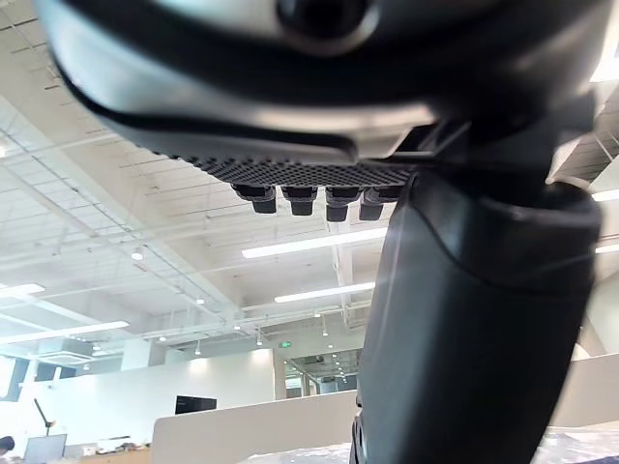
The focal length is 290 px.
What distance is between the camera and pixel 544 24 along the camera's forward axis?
0.037m

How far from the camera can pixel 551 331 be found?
47mm

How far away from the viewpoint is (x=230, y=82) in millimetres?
44

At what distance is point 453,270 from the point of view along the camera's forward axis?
0.048 metres

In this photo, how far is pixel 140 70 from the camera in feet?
0.137

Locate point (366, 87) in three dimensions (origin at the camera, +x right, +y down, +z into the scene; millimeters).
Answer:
(7, -24, 44)

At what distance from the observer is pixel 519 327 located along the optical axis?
0.153 feet

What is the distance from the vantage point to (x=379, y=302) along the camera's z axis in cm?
6.9

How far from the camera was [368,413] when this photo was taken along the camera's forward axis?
2.65 inches

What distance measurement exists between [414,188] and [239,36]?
0.040 metres

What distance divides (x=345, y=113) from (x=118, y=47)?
1.31 inches

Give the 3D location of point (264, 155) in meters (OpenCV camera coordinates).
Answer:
(-0.012, -0.019, 0.059)

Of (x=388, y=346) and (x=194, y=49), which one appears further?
(x=388, y=346)

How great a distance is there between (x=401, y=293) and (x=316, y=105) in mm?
39

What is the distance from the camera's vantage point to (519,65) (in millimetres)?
41

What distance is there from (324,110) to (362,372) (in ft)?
0.205

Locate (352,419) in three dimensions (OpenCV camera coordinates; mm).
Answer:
(116, 654, 1088)
